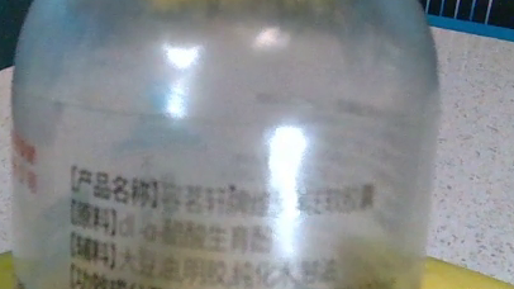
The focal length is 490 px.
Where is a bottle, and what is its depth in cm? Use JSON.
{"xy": [224, 84], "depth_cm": 4.9}
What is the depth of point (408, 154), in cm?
5.5
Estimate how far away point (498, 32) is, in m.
0.59
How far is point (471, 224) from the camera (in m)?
0.30
